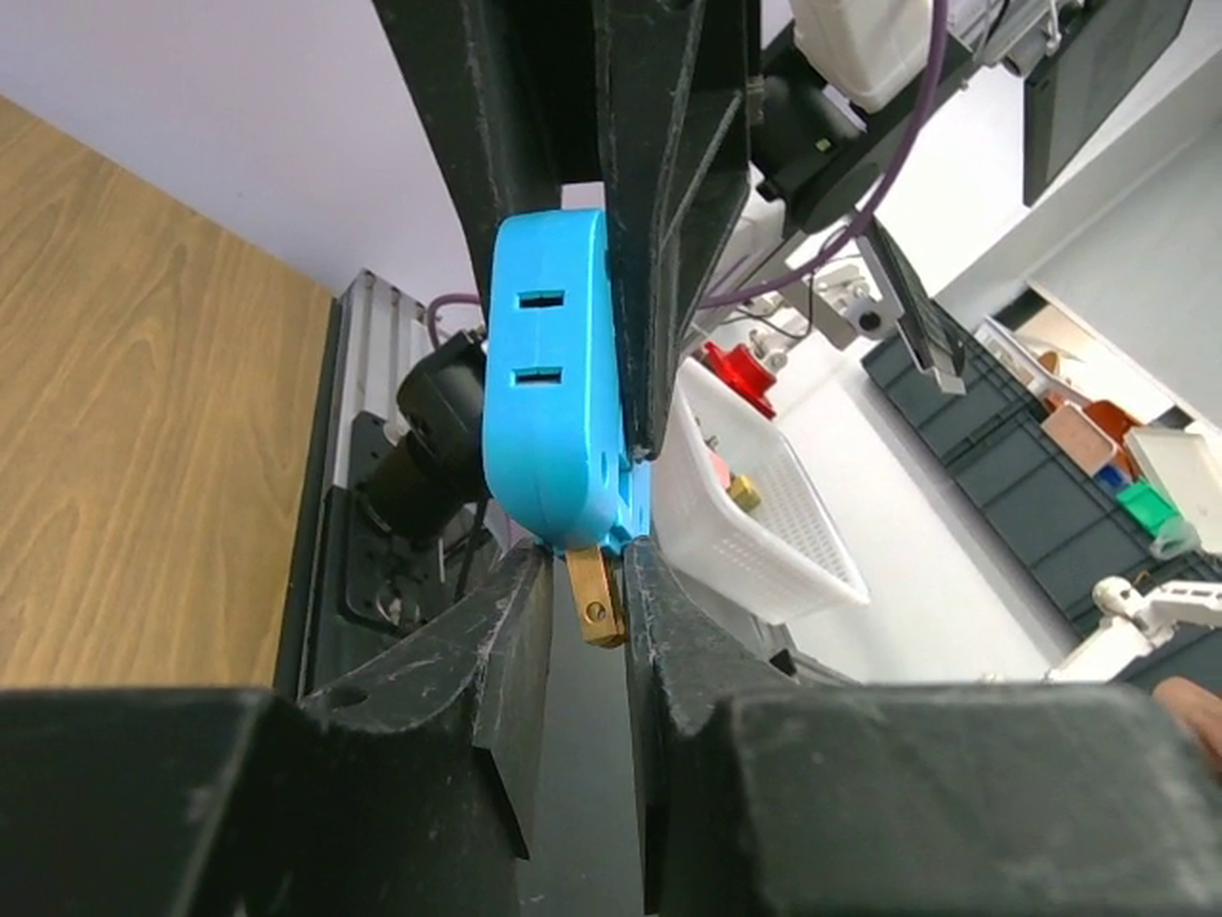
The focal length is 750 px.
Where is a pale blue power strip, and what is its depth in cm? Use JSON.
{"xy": [562, 472], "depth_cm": 10.9}
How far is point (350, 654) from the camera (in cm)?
42.0
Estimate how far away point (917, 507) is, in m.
2.357
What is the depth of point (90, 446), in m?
0.396
